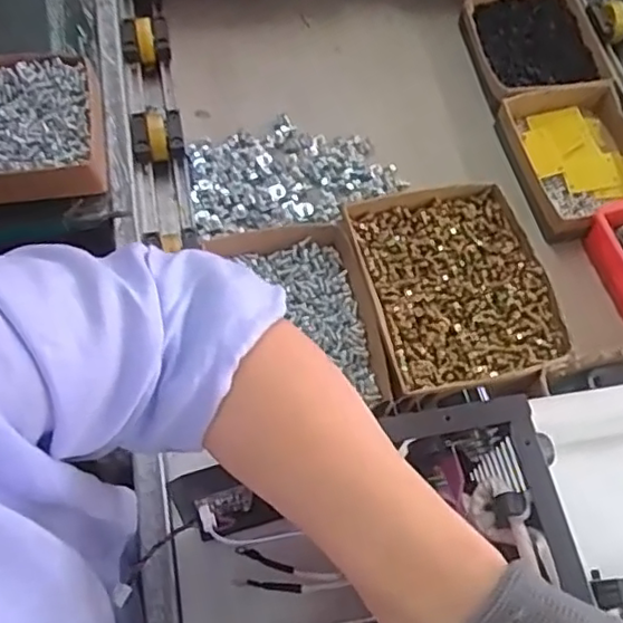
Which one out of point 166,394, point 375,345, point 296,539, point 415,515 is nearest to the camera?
point 415,515

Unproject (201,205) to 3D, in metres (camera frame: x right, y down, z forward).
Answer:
(-0.114, -0.109, 0.702)

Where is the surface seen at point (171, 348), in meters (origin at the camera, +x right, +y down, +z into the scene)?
(-0.069, 0.018, 0.329)

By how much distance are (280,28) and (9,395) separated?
27.72 inches

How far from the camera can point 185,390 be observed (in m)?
0.327

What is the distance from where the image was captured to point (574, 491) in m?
0.535

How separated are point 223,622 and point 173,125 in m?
0.477

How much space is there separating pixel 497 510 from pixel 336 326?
0.296m

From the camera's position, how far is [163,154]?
0.698 m

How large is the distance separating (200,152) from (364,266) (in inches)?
8.72

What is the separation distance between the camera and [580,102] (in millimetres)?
790

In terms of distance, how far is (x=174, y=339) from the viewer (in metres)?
0.327

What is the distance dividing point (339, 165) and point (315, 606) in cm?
46.2

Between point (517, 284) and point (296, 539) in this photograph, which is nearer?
point (296, 539)

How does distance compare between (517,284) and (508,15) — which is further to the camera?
(508,15)

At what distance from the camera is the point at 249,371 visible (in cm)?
32.6

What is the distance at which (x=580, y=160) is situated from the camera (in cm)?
76.6

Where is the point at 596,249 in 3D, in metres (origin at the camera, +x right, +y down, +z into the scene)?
(0.288, -0.062, 0.699)

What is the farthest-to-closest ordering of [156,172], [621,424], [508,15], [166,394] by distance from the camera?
[508,15], [156,172], [621,424], [166,394]

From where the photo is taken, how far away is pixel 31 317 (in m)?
0.277

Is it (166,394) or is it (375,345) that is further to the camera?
(375,345)

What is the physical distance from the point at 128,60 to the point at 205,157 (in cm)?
15.2

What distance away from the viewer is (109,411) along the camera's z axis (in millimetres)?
304
